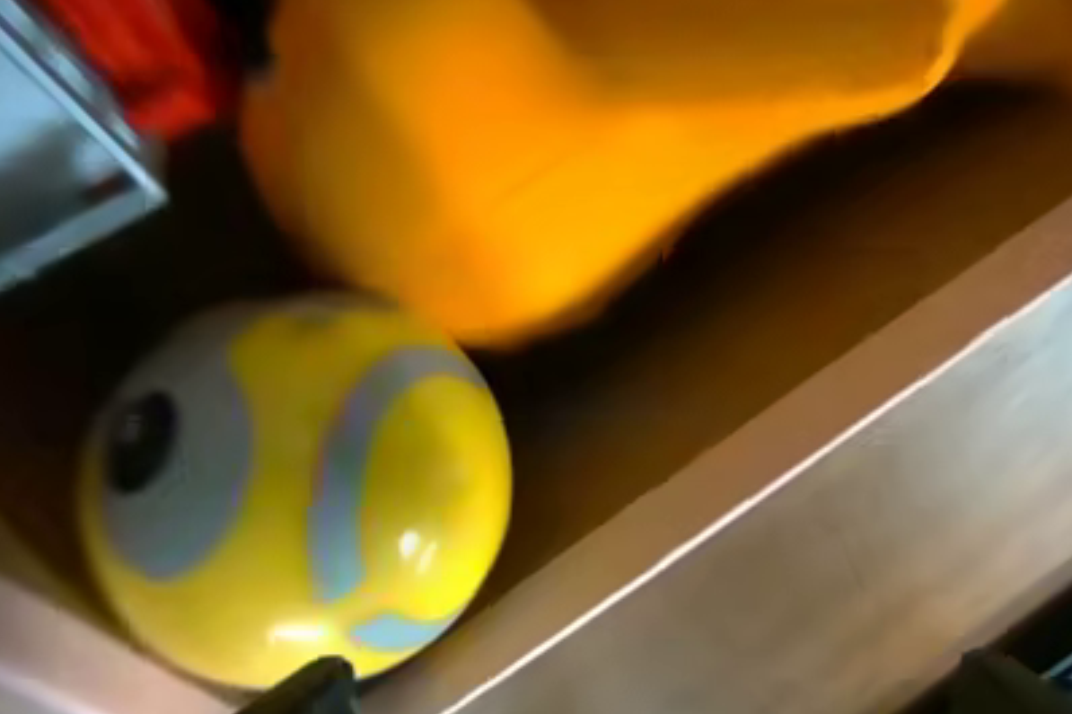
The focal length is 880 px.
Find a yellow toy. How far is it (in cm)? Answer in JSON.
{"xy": [294, 491], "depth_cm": 10.4}
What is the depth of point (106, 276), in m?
0.176
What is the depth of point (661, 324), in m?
0.172
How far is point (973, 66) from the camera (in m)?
0.152
